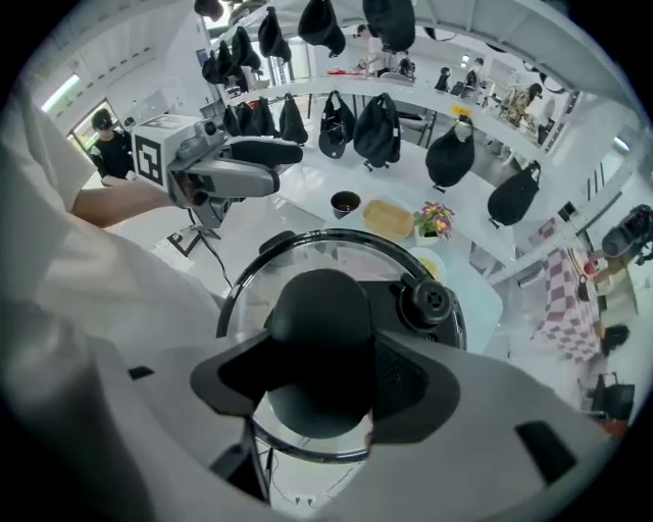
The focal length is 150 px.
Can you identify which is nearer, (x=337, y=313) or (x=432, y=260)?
(x=337, y=313)

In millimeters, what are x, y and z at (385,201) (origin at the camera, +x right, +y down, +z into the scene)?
(214, -198, 512)

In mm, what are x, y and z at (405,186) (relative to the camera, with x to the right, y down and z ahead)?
(374, -330, 635)

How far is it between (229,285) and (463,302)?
146.6 cm

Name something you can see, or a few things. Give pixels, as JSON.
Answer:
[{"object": "lid", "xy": [347, 253]}]

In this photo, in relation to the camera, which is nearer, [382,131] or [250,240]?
[382,131]

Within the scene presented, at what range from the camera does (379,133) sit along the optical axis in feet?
1.432

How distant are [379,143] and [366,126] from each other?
3.01 inches

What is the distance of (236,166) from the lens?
11.7cm

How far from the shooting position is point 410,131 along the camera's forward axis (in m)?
0.979

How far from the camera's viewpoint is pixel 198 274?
1.225 meters

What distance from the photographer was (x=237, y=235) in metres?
1.414

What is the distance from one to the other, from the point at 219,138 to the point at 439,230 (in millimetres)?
501

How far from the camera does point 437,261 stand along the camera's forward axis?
0.424m

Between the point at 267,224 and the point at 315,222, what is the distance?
1.573 feet

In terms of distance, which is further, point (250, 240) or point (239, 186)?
point (250, 240)

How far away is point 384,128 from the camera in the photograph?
41.6cm

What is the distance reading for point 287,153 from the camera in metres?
0.180
